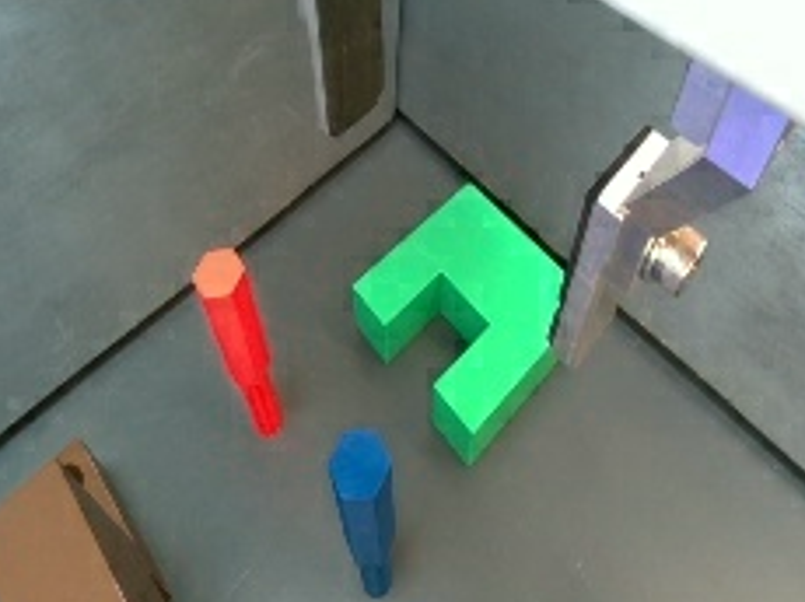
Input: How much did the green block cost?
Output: The photo can't tell that.
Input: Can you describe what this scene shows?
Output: A red peg-like piece, a blue peg-like piece and a green U-shaped block sit on a dark grey surface in front of grey walls that meet in a corner. A brown object is partly visible at the lower left. On the right there is a metallic part with a round silver fitting, next to a purple piece.
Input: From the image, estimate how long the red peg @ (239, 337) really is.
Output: 99 millimeters.
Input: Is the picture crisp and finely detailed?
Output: No, it looks somewhat soft and low in resolution.
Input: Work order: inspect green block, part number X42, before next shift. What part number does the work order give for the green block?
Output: X42
